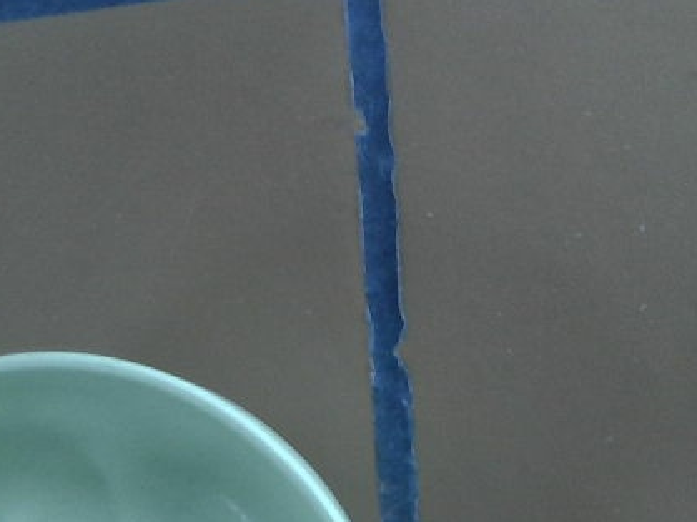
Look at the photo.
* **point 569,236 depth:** 18.9 centimetres
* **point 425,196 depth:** 19.5 centimetres
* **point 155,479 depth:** 19.0 centimetres
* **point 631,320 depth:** 18.6 centimetres
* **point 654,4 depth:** 19.0 centimetres
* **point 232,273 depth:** 20.1 centimetres
